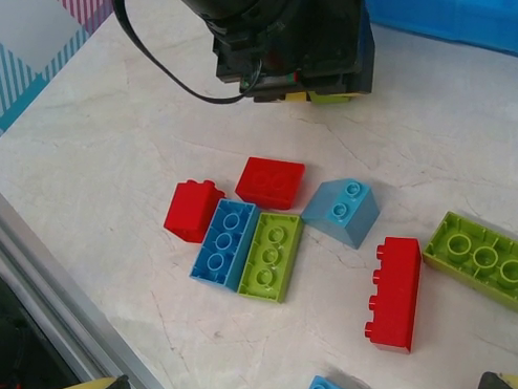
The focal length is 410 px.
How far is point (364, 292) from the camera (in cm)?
27.1
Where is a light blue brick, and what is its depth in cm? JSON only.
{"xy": [223, 252], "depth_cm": 29.7}
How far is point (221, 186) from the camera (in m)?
0.346
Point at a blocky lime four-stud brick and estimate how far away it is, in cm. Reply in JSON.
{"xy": [492, 262], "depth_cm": 23.6}
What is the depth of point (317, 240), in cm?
29.7
